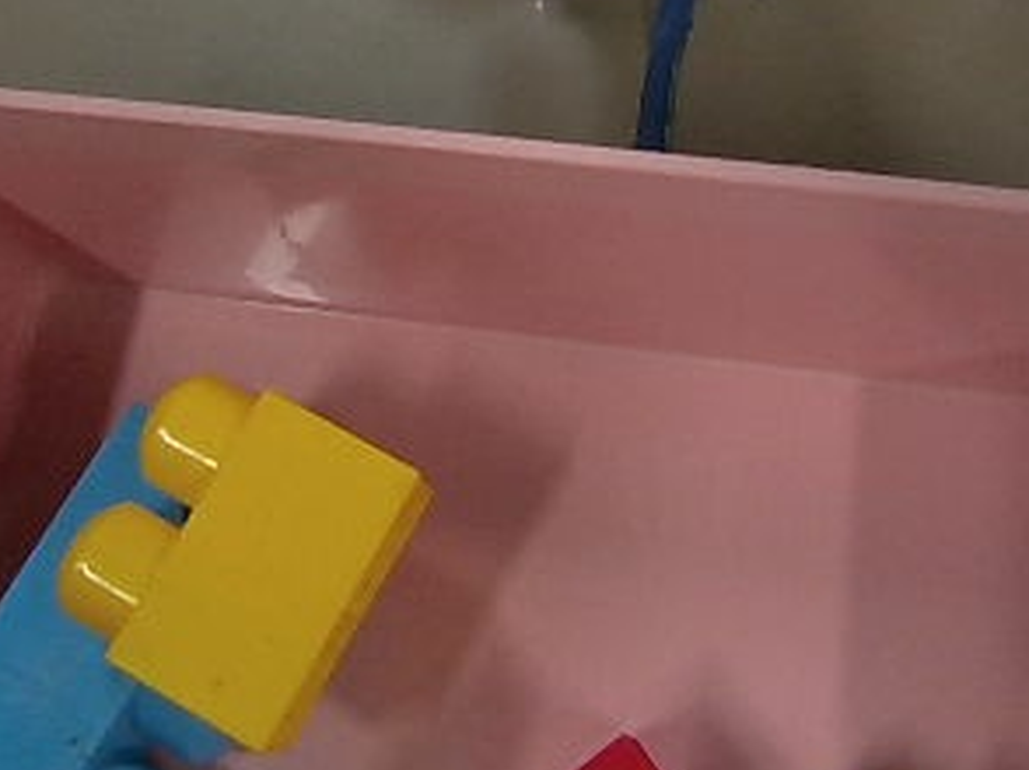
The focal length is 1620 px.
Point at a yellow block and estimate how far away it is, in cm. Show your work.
Location: (232, 614)
Endpoints: (158, 688), (314, 414)
Size in the image = √((314 - 158)² + (688 - 414)²) = 315 px
Real size ≈ 6.1 cm
Depth = focal length · real size / size in the image = 1620 · 6.1 / 315 = 31.4 cm
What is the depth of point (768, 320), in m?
0.353
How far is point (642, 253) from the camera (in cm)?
33.1
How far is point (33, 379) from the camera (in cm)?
40.8
